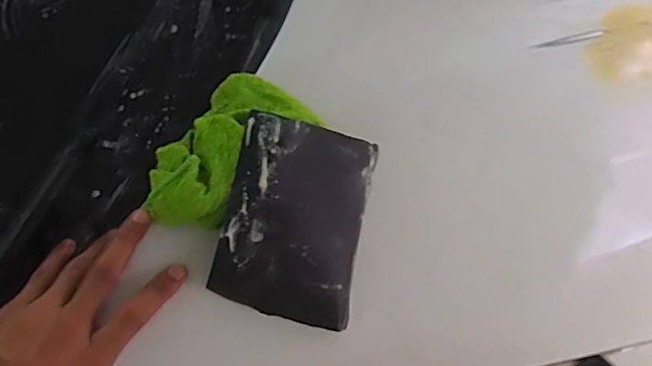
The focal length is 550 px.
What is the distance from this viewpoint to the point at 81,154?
402 millimetres

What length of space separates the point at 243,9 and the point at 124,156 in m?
0.17

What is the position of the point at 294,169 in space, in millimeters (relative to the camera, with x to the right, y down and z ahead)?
(-21, -9, 368)

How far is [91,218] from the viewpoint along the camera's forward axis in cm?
41.6

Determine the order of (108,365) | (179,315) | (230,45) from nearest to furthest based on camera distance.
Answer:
1. (108,365)
2. (179,315)
3. (230,45)

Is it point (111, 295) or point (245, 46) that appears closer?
point (111, 295)

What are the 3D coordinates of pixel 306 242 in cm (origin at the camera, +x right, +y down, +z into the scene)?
(-1.3, 4.0, 37.8)

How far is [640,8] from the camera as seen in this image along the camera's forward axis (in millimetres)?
506

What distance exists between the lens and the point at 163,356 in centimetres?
39.1

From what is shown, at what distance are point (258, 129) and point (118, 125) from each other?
0.13 m

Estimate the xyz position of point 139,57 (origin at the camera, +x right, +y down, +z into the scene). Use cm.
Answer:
(-14.5, -9.8, 42.8)

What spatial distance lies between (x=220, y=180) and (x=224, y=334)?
0.416 feet

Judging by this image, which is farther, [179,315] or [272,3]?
[272,3]

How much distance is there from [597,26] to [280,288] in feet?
1.20

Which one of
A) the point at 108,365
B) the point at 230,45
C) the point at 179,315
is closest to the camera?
the point at 108,365

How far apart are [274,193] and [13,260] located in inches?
7.39

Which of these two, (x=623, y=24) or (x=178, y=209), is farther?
(x=623, y=24)

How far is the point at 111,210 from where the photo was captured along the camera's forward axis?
423mm

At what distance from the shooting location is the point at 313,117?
0.39m

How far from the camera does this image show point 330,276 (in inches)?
15.37

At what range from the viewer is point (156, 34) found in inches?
17.38

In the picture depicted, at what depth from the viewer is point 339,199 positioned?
0.39m

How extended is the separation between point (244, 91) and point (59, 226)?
0.17m
